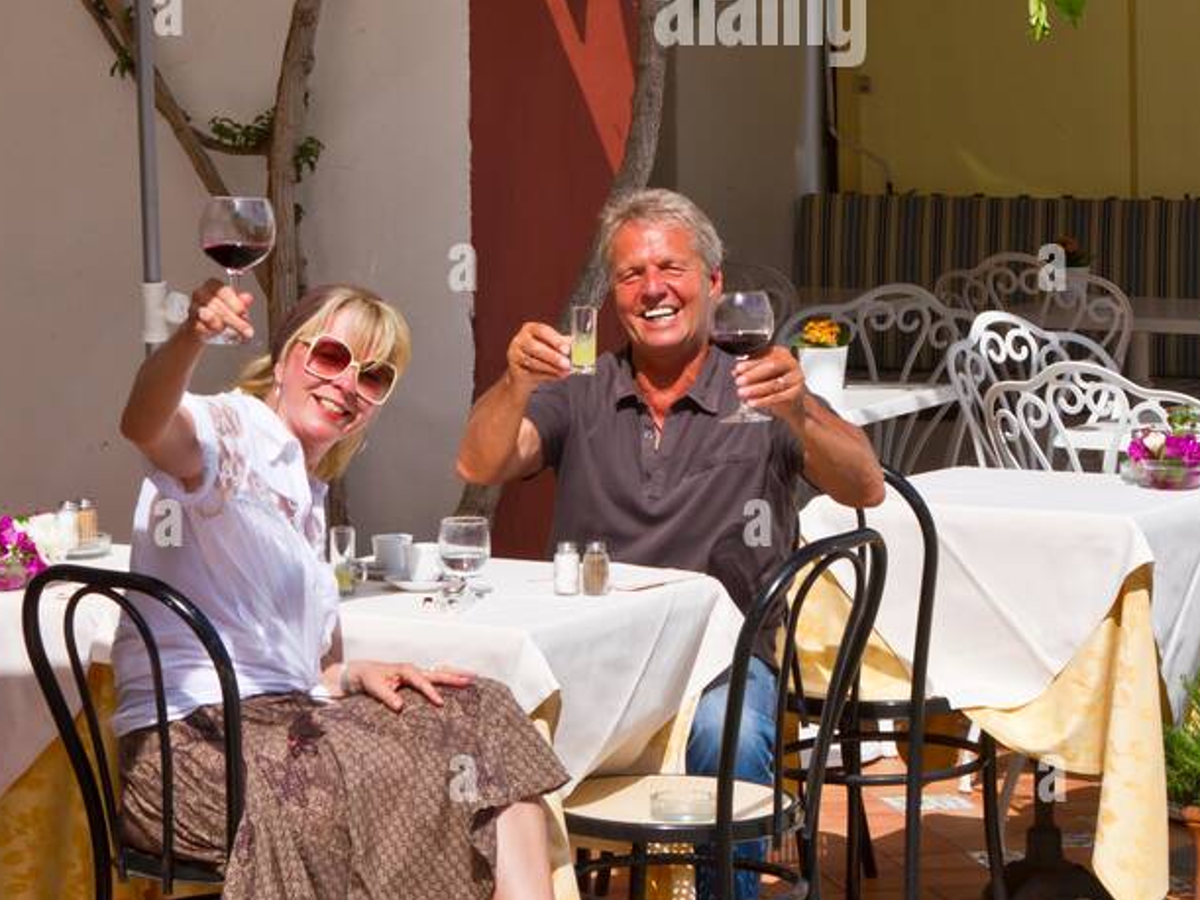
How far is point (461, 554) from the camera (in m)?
6.551
